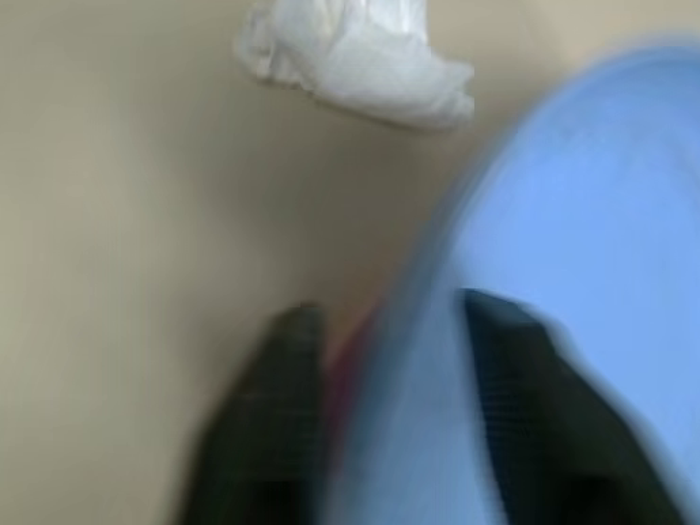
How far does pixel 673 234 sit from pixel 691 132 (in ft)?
0.10

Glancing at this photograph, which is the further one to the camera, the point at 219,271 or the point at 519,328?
the point at 219,271

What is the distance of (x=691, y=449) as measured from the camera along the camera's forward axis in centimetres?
18.3

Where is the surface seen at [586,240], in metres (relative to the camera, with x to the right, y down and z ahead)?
(0.063, -0.006, 0.145)

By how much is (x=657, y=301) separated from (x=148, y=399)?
0.492 feet

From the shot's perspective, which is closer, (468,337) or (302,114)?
(468,337)

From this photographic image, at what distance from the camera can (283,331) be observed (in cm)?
8.0

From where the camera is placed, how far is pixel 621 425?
67 millimetres

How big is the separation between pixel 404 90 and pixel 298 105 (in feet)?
0.10

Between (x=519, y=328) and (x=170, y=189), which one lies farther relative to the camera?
(x=170, y=189)

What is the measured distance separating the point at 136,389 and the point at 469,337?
0.252 feet

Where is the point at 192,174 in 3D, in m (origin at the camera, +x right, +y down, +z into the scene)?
(-0.042, -0.023, 0.143)

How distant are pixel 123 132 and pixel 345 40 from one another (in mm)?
66

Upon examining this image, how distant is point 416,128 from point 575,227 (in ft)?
0.20

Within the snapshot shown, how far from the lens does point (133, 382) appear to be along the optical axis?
12.0 cm

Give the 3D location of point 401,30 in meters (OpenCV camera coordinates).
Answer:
(0.015, -0.069, 0.162)

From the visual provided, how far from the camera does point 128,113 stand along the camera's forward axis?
138 millimetres

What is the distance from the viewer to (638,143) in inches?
5.92

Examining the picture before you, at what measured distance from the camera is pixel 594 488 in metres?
0.06

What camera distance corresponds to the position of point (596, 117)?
13.9cm

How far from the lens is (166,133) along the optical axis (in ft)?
0.47
